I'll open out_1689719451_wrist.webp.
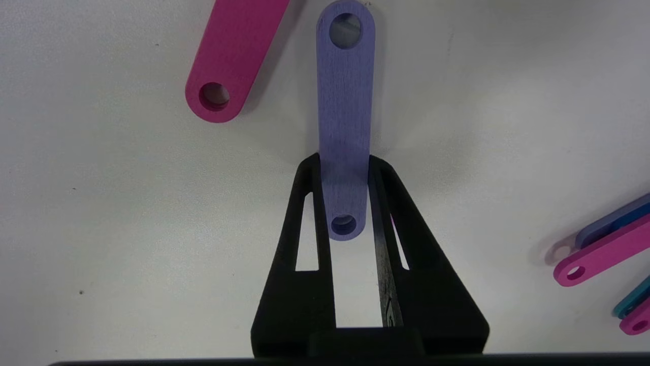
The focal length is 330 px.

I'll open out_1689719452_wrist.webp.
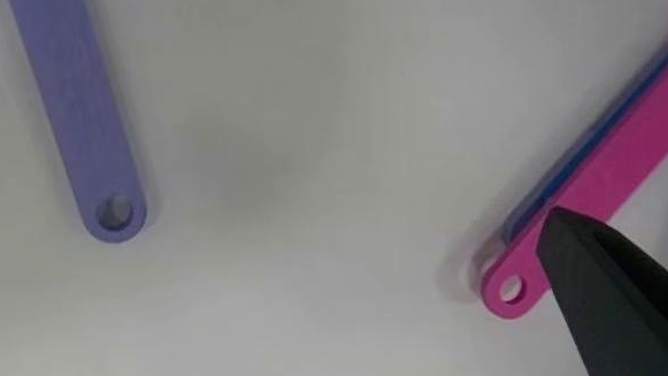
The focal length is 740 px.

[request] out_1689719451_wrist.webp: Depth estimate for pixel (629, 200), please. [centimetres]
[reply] around 16.1 cm
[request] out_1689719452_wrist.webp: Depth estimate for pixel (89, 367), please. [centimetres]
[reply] around 20.2 cm
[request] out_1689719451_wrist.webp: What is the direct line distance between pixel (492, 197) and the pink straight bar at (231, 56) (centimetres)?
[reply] around 12.3 cm
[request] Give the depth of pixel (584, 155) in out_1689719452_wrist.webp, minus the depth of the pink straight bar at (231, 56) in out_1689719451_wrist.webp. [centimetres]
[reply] 15.0 cm
